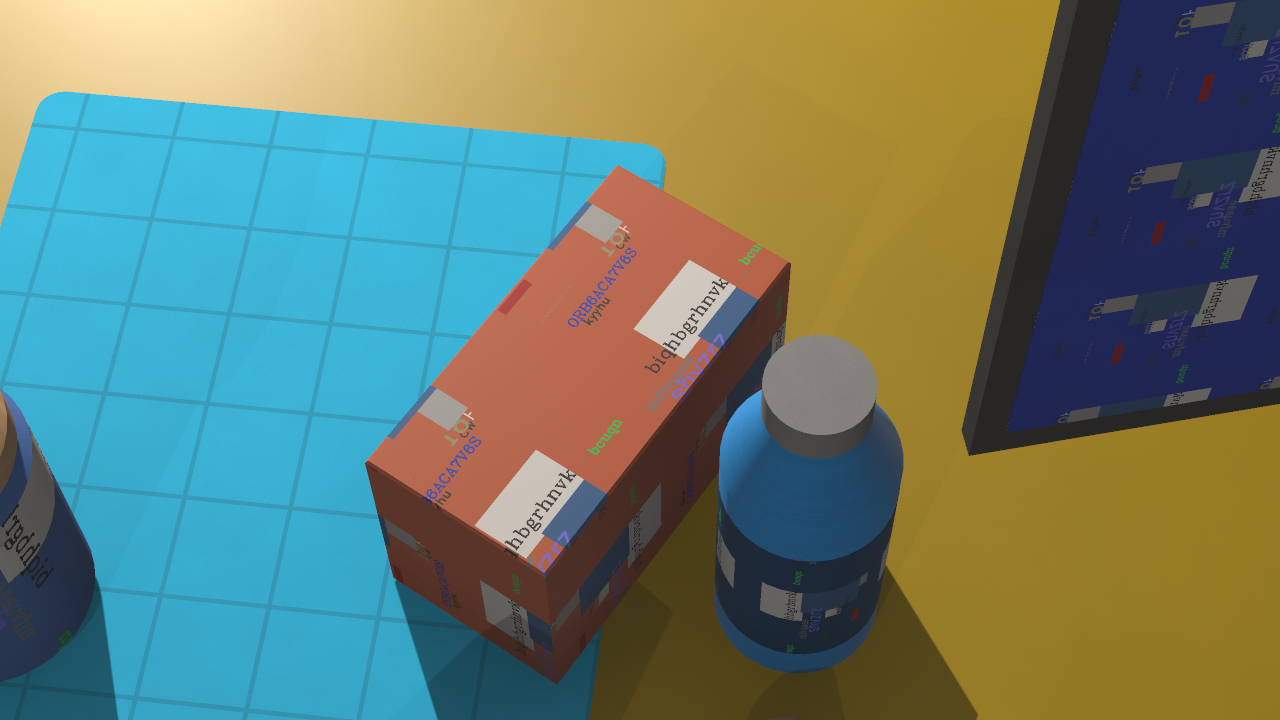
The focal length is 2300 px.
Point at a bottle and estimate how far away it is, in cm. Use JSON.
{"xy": [806, 508], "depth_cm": 61.6}
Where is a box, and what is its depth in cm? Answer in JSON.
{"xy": [579, 421], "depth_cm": 65.7}
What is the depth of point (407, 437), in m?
0.655
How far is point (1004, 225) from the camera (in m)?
0.784
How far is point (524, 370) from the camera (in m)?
0.665
